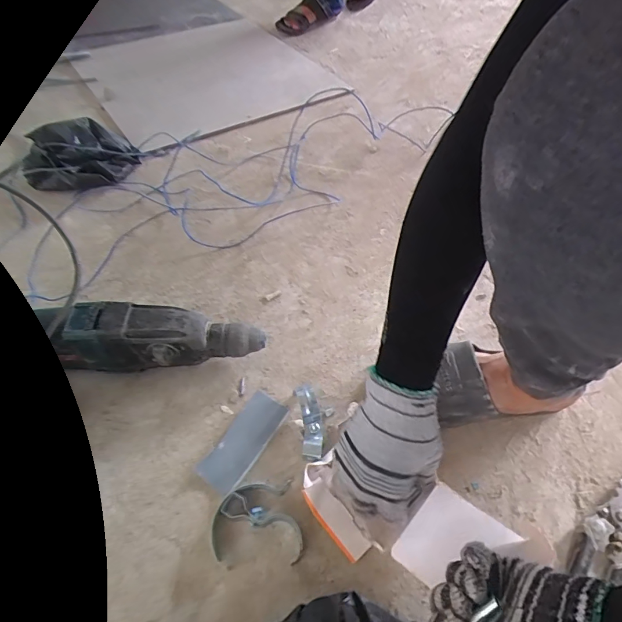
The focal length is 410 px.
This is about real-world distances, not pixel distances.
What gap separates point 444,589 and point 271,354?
0.361m

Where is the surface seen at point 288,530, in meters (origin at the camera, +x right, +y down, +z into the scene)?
(-0.026, 0.254, 0.470)

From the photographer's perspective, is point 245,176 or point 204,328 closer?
point 204,328

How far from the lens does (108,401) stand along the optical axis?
1.844 ft

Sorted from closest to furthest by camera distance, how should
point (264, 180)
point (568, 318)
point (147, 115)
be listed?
point (568, 318), point (264, 180), point (147, 115)

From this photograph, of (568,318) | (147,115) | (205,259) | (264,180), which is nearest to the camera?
(568,318)

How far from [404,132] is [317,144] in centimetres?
22.0

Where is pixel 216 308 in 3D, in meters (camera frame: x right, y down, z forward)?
(-0.154, -0.004, 0.658)

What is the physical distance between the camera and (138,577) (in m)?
0.443

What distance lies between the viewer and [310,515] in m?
0.479

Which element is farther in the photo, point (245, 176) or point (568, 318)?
point (245, 176)

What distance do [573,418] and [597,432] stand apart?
0.104 ft

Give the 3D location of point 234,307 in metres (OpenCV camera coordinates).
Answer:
(-0.124, -0.006, 0.658)

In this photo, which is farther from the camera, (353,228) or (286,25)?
(286,25)

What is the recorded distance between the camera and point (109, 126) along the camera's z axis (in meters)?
1.101

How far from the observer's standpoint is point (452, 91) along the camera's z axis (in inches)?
43.00

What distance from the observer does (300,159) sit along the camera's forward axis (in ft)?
3.024

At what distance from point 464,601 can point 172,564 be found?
0.306m

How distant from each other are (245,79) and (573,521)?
1302 millimetres

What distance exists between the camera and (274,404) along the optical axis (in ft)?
1.827

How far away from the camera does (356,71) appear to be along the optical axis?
1.197 m

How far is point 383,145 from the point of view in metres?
0.941

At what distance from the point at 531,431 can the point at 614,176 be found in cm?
46.6
